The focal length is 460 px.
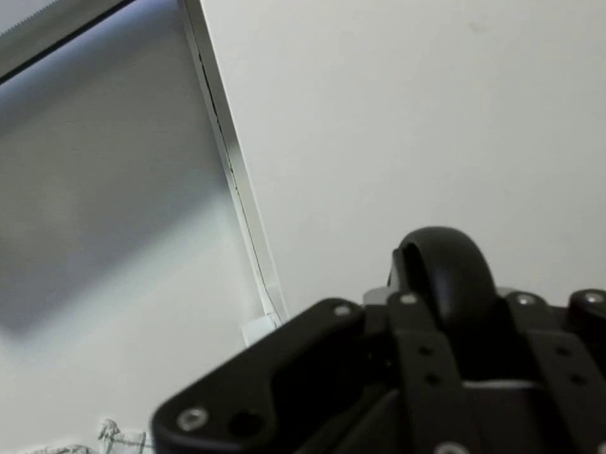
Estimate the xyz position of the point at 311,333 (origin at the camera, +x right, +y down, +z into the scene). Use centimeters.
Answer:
(0.2, 2.5, 10.8)

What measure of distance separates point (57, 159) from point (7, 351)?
23.1 cm

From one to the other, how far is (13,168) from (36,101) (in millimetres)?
79

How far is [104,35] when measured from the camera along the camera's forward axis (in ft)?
1.77

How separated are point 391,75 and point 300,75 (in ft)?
0.20

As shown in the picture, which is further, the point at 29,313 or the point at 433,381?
the point at 29,313

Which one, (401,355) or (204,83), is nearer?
(401,355)

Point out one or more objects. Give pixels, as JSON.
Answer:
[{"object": "towel", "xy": [123, 439]}]

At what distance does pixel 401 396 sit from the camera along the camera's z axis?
85 mm

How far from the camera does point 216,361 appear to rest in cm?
61.8

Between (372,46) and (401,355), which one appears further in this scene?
(372,46)

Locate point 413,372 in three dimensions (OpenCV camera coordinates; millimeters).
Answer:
(21, 28, 88)

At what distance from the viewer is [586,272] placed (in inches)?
13.67

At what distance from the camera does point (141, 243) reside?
57.9 centimetres

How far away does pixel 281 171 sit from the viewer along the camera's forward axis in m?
0.29

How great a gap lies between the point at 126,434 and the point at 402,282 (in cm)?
57.0

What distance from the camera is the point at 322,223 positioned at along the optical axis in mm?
300

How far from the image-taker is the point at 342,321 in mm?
113
